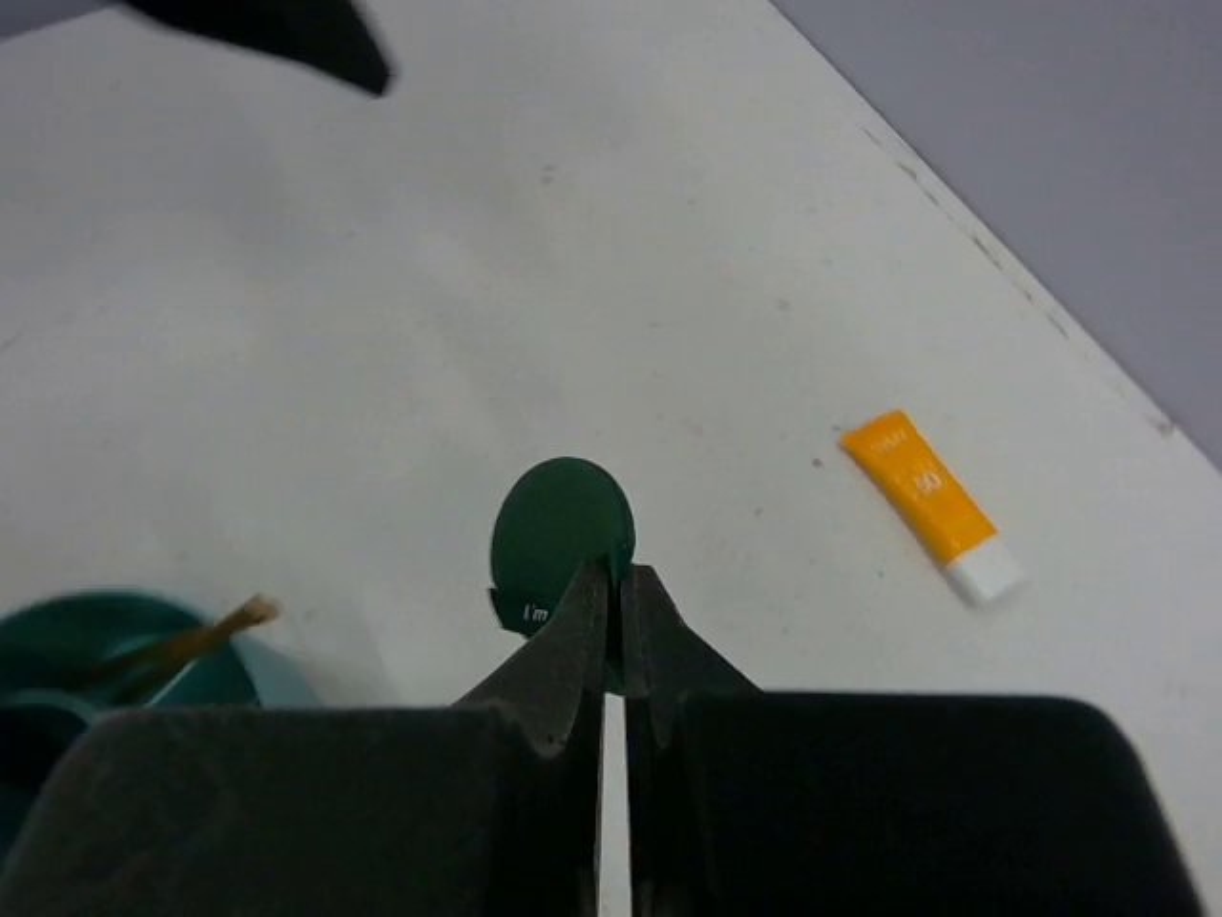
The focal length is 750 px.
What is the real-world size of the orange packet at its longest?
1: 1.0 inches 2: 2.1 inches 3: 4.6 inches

3

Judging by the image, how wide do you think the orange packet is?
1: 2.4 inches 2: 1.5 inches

2

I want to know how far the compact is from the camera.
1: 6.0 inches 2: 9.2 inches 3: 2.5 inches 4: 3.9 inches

1

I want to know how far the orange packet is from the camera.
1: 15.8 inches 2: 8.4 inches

1

